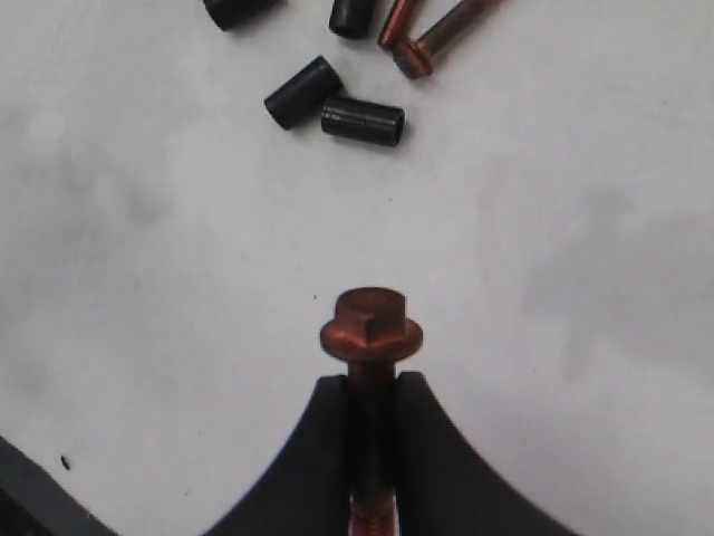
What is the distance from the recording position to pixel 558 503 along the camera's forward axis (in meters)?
0.232

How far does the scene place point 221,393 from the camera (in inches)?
10.56

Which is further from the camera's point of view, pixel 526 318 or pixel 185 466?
pixel 185 466

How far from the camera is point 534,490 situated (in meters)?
0.235

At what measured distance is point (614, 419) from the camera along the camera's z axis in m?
0.227

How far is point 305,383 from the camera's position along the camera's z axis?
0.847 feet

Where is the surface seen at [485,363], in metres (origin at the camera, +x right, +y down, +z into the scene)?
(0.054, 0.053, 0.239)

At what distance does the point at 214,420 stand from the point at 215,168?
0.124m

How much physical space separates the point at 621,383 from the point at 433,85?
0.490ft

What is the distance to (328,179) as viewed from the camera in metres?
0.255

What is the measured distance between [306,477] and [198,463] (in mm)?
220

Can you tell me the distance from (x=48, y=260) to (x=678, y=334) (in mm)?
303

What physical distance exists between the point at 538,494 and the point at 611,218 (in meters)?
0.121

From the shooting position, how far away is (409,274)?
9.69 inches

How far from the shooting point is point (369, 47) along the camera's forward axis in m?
0.249

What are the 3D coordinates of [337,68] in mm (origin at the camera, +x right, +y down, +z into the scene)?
(-11, -81, 253)

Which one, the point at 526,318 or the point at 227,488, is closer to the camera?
the point at 526,318

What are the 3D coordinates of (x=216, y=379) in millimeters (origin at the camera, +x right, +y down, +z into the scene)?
(-72, 67, 269)

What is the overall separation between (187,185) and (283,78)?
0.233 ft

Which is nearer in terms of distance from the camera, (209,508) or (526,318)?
(526,318)

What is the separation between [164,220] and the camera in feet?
0.900
